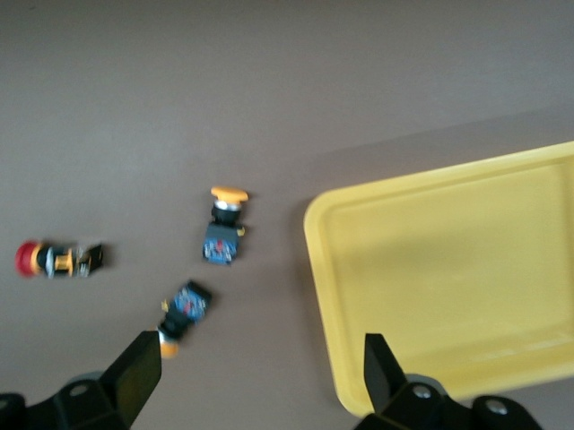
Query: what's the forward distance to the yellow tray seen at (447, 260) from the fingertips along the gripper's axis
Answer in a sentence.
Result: Projected onto the approach axis, the distance from the fingertips to the yellow tray comes to 23.3 cm.
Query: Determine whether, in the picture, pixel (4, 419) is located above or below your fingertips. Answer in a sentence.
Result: In the picture, pixel (4, 419) is below the fingertips.
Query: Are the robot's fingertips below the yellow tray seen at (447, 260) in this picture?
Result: Yes.
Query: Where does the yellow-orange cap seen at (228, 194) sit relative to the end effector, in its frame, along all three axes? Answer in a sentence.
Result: To touch the yellow-orange cap seen at (228, 194), the robot must shift its gripper 4.9 cm left, 5.9 cm up and 19.9 cm forward.
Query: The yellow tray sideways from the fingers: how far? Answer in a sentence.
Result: Measured left/right from the fingertips, the yellow tray sits 19.5 cm right.
